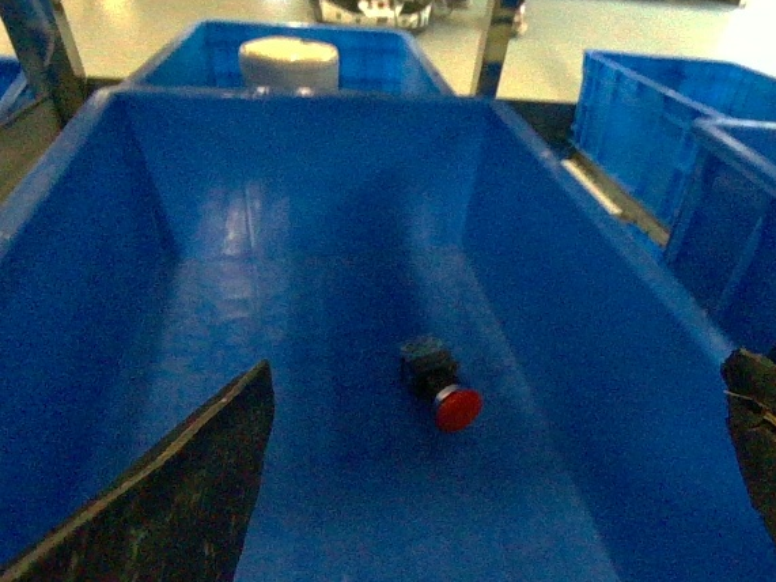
Width across the red button seen at column 460, row 408, please. In centimetres, please. Tell me briefly.
Answer:
About 3.7cm.
